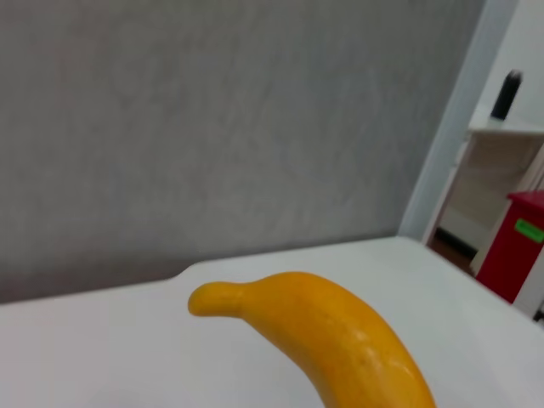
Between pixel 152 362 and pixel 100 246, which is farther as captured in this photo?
pixel 100 246

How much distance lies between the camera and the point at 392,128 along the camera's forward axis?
2.299ft

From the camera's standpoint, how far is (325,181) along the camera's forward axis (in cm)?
68.2

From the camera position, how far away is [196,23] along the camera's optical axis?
0.486 meters

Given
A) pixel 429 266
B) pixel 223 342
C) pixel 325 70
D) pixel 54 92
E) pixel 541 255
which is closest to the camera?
pixel 54 92

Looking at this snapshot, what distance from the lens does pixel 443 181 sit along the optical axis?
82.1 centimetres

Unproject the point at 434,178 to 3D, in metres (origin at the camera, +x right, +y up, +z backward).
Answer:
(0.261, 0.044, -0.806)

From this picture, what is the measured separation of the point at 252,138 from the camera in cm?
58.4

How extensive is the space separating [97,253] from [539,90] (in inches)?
70.73

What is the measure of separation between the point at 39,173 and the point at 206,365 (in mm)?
232

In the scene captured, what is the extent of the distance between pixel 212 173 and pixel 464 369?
34.0 centimetres

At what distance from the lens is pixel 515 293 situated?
1.729m

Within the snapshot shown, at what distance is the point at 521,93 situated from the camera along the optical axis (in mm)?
1896

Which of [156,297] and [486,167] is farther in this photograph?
[486,167]

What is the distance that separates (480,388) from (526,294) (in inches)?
50.09

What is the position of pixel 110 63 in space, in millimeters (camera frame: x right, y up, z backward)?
(-138, 127, -461)

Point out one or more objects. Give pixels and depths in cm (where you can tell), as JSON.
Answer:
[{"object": "banana", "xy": [327, 336]}, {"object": "white table", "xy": [103, 348], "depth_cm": 46.4}]

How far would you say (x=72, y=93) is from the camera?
45.8 centimetres
